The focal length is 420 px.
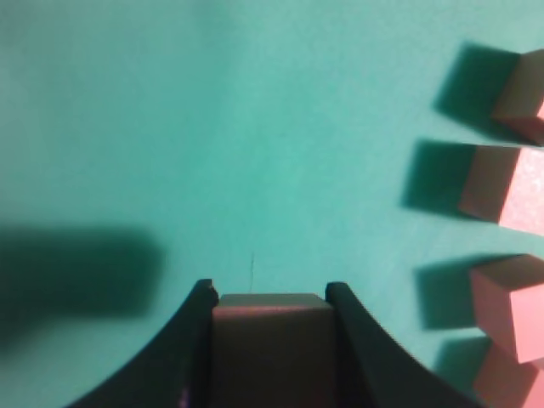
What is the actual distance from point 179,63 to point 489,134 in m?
0.137

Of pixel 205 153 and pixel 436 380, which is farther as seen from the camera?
pixel 205 153

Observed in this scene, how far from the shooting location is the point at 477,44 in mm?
181

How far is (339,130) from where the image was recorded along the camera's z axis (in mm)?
179

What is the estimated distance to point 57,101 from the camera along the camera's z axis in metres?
0.170

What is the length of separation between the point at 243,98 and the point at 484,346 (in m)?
0.160

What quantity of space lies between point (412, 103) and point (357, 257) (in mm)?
72

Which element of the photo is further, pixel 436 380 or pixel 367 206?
pixel 367 206

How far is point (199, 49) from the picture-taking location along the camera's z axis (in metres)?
0.171

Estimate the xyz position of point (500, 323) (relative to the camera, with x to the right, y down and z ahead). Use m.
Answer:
(0.093, 0.056, 0.174)

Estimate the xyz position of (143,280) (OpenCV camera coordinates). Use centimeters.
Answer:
(-5.6, 4.0, 18.1)

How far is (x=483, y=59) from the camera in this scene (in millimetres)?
181

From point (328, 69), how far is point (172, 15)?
0.221 feet

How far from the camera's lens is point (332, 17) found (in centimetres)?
17.5

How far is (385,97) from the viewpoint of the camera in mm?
180

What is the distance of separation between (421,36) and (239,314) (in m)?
0.140

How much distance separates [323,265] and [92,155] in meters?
0.109

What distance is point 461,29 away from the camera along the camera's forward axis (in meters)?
0.180

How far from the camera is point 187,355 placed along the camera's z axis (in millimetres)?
81

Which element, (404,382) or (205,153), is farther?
(205,153)

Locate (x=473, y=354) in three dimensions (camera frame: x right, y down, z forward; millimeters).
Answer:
(94, 78, 198)
